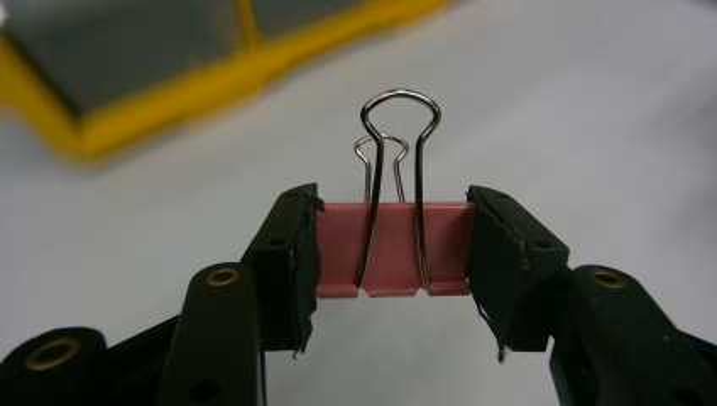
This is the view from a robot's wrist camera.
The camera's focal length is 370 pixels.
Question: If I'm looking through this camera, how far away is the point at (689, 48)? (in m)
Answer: Approx. 0.333 meters

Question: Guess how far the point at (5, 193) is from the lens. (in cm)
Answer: Approx. 22.2 centimeters

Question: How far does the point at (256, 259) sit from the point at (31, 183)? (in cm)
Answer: Approx. 24.0 centimeters

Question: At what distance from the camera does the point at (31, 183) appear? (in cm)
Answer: Approx. 22.7 centimeters

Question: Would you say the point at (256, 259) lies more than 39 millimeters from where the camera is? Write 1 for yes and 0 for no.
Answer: 1

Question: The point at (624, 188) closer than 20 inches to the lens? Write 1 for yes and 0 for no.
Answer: 1

